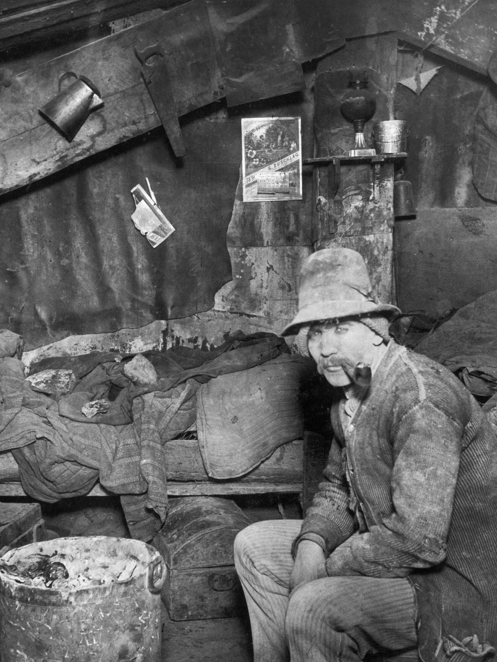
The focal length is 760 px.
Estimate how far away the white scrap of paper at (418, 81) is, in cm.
554.7
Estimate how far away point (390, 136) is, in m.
5.246
